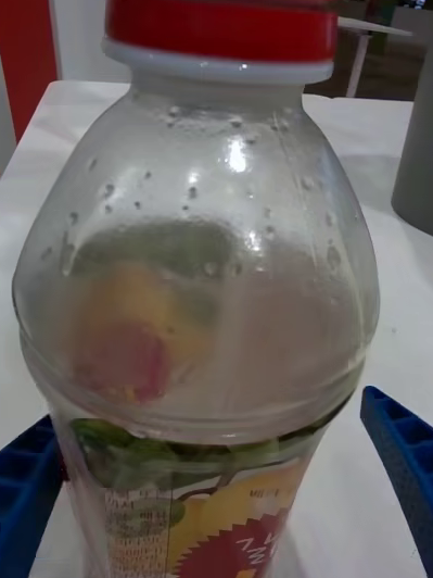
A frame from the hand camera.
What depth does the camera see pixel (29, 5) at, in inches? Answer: 46.2 inches
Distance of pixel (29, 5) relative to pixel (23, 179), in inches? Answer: 41.3 inches
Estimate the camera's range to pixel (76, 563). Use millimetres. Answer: 168 millimetres
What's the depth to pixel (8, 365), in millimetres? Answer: 243 millimetres
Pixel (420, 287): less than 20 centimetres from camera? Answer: No
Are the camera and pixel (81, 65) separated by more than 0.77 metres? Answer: Yes
